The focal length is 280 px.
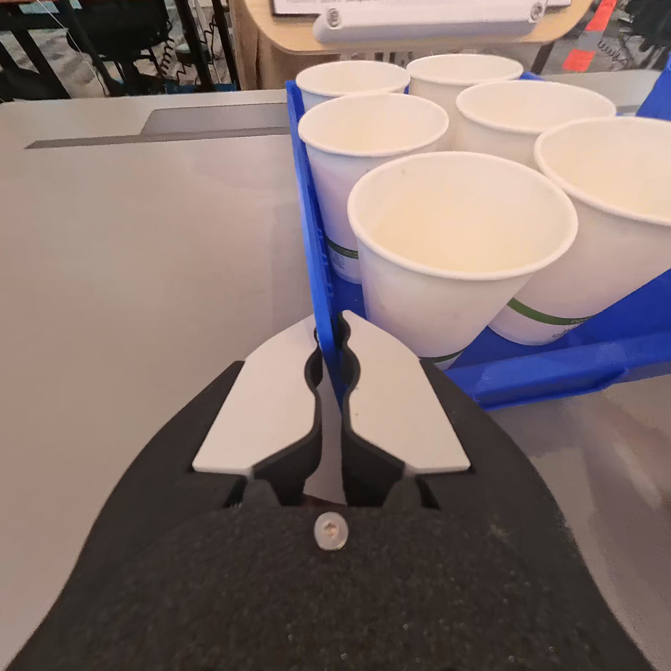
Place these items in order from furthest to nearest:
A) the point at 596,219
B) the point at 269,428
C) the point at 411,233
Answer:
the point at 411,233, the point at 596,219, the point at 269,428

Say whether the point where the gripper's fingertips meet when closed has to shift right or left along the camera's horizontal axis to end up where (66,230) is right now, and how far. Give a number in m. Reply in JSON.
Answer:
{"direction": "left", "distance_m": 0.285}

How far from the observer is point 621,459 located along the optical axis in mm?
177

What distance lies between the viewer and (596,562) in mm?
150

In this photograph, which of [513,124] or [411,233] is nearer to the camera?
[411,233]

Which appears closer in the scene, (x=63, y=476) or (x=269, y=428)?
(x=269, y=428)

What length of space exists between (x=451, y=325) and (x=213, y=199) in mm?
324

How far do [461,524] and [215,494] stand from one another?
48 millimetres

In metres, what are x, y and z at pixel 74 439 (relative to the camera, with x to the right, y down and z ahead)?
(-0.170, 0.068, 0.184)

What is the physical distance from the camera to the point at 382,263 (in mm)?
108

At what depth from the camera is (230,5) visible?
110.6 cm

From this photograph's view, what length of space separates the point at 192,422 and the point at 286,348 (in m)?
0.04

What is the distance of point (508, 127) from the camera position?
15.7 cm

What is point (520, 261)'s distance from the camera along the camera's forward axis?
0.12 meters

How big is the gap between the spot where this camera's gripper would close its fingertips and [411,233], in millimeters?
62

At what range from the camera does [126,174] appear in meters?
0.36

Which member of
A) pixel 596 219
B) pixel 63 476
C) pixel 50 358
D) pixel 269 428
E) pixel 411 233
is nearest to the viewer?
pixel 269 428

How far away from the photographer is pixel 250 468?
0.06 metres

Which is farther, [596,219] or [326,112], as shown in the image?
[326,112]

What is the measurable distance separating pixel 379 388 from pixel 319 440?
23 millimetres

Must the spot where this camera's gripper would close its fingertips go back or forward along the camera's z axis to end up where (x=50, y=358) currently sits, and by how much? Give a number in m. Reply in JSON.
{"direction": "forward", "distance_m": 0.073}

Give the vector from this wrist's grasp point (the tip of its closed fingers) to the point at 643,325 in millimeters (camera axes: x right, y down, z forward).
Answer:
(192, 4, 31)

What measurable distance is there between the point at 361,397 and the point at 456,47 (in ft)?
1.25

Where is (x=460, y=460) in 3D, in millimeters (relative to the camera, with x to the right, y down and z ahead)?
(29, 29, 65)

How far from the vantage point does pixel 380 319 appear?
14.1 centimetres

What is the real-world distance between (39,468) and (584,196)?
322mm

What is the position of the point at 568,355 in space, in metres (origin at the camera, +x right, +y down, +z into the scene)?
(0.116, 0.010, 0.140)
